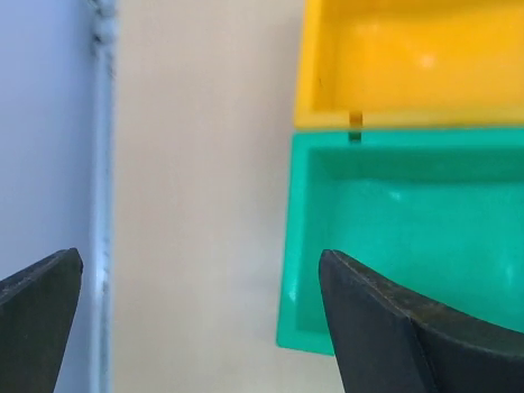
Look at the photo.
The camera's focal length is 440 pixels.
**Question:** What direction, left or right, puts the gripper in line with the green plastic bin at (x=458, y=215)?
**Answer:** right

**Question:** What direction, left or right, puts the gripper in line with the yellow bin at (x=431, y=29)?
**Answer:** right

**Question:** remaining TCP advance to the green plastic bin at (x=458, y=215), in centimetres? A rough figure will do. Number only.
**Answer:** 10

**Question:** What's the approach distance from the fingertips to the yellow bin at (x=431, y=29), in centimetres? A rough figure will do. Number only.
**Answer:** 21

